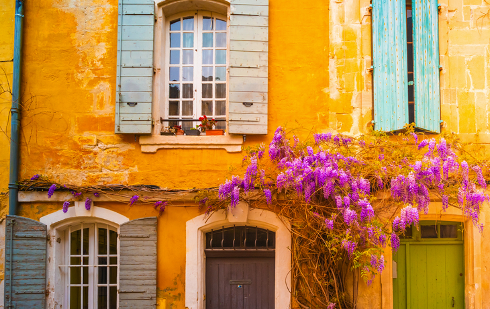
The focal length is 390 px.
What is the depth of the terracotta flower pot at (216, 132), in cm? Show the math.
Endpoints: (205, 132), (224, 132)
Physical span ≈ 24.2 cm
Span in the image = 224 − 205 = 19 px
Distance from the camera = focal length × physical span / span in the image = 390 × 24.2 / 19 = 496.7 cm
